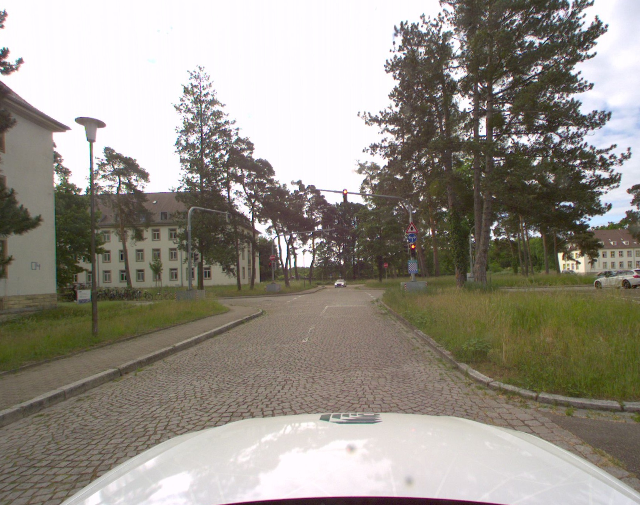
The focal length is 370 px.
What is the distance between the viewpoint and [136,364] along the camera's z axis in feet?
24.0

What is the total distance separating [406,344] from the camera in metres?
8.33

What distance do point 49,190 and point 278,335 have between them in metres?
23.0

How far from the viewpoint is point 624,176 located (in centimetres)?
2038

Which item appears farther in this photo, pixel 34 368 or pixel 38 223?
pixel 38 223

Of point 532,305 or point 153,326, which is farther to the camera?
point 153,326

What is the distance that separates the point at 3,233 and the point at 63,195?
32445 mm

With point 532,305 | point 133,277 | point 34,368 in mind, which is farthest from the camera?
point 133,277

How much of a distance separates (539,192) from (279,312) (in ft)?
57.9

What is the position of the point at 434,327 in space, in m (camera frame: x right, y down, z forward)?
(2.89, 1.87, 8.91)

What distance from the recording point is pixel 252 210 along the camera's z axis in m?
42.3

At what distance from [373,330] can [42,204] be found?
2422cm

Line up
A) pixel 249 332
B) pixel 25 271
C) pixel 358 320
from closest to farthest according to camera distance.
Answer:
1. pixel 249 332
2. pixel 358 320
3. pixel 25 271

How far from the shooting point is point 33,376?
6319mm

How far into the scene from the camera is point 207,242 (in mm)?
40053

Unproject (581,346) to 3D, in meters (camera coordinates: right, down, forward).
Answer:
(4.27, 1.52, 5.62)

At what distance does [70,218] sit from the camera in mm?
36062

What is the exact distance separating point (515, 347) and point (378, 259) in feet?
159

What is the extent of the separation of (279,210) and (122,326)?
115ft

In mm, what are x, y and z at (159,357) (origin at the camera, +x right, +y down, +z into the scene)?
(-3467, 2269, 8155)

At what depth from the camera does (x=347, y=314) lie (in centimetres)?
1515

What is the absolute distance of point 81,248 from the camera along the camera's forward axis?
128 feet

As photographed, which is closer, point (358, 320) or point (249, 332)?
point (249, 332)
